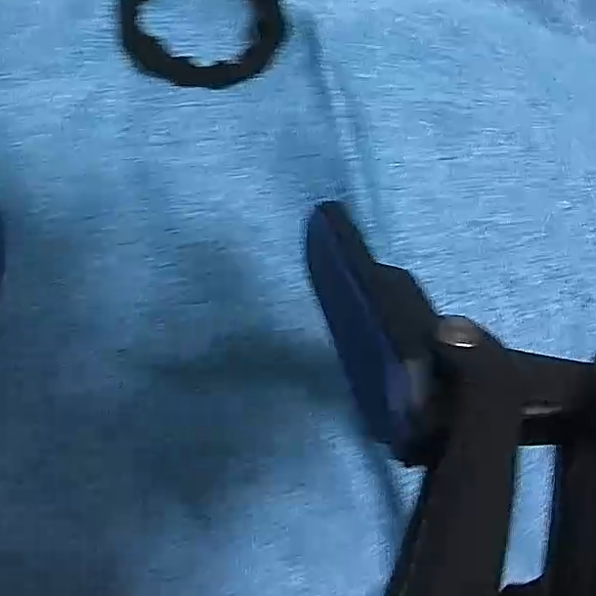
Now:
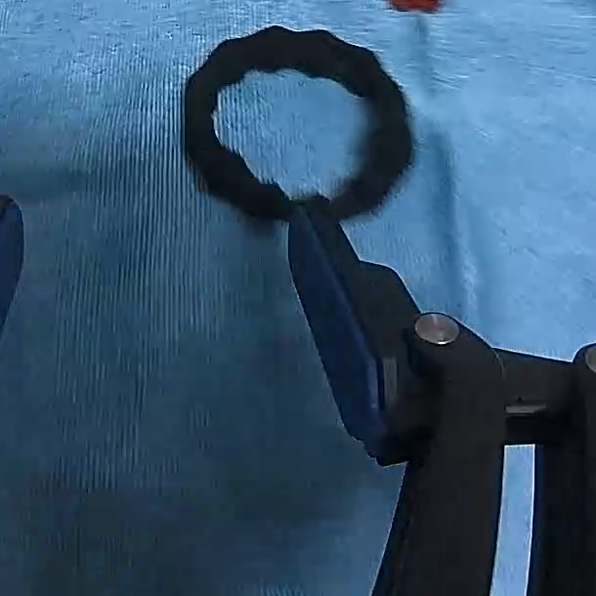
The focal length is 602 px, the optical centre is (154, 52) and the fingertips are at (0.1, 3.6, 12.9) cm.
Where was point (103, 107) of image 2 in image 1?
[55, 21]
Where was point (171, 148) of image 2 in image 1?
[110, 43]
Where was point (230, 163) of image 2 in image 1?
[155, 49]
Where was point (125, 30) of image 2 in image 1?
out of view
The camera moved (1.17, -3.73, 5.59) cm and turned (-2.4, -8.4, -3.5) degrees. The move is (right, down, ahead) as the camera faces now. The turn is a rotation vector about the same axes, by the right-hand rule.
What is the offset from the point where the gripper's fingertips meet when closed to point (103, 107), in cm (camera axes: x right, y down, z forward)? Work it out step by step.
In image 1: (55, 21)
Lens distortion: small
With the camera's turn undone = (55, 21) rotated by (2.4, 8.4, 3.5) degrees = (147, -7)
Parallax in y = -7 - 107 = -114 px
Pixels from centre = -7 - 52 = -59 px
Depth = (focal length × move down - pixels from centre × move ahead) / parallax = (602 × (-3.73) - (-59) × 5.59) / (-114) = (-2245.46 - (-329.81)) / (-114) = -1915.65 / (-114) = 16.8 cm
Right of the camera = (x - centre x) × depth / focal length = (103 - 154) × 16.8 / 602 = -1.4 cm
Down from the camera = (y - centre y) × depth / focal length = (107 - 52) × 16.8 / 602 = 1.5 cm
From the fingertips = (right, down, depth) - fingertips = (-1.4, 1.5, 16.8) - (0.1, 3.6, 12.9) = (-1.5, -2.1, 3.9) cm
Between the fingers? no
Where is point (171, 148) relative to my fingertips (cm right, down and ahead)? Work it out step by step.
In image 1: (110, 43)
Lens distortion: small
With the camera's turn undone = (110, 43) rotated by (2.4, 8.4, 3.5) degrees = (200, 18)
Parallax in y = 18 - 148 = -130 px
Pixels from centre = 18 - 52 = -34 px
Depth = (focal length × move down - pixels from centre × move ahead) / parallax = (602 × (-3.73) - (-34) × 5.59) / (-130) = (-2245.46 - (-190.06)) / (-130) = -2055.4 / (-130) = 15.8 cm
Right of the camera = (x - centre x) × depth / focal length = (171 - 154) × 15.8 / 602 = 0.4 cm
Down from the camera = (y - centre y) × depth / focal length = (148 - 52) × 15.8 / 602 = 2.5 cm
From the fingertips = (right, down, depth) - fingertips = (0.4, 2.5, 15.8) - (0.1, 3.6, 12.9) = (0.3, -1.1, 2.9) cm
Between the fingers? no
